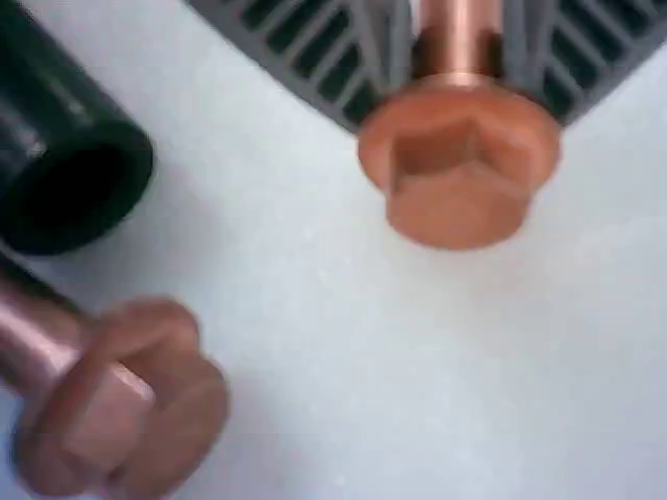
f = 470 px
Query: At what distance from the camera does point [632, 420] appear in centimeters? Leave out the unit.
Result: 13.7
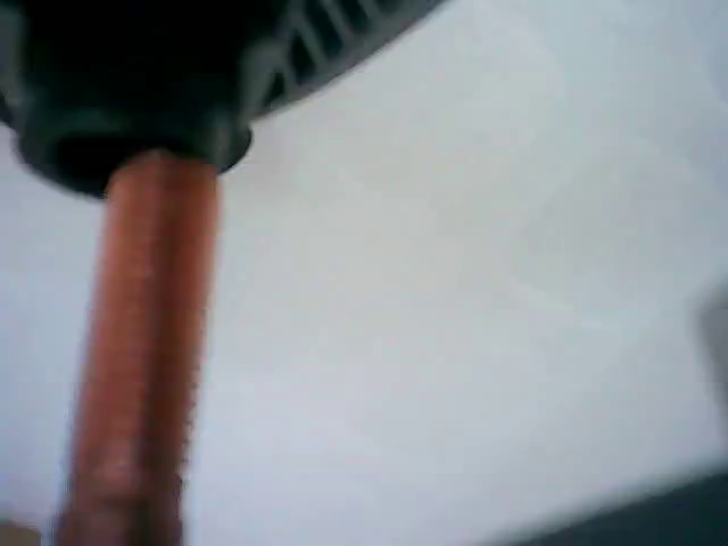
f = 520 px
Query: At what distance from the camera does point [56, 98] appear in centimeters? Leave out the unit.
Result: 7.6
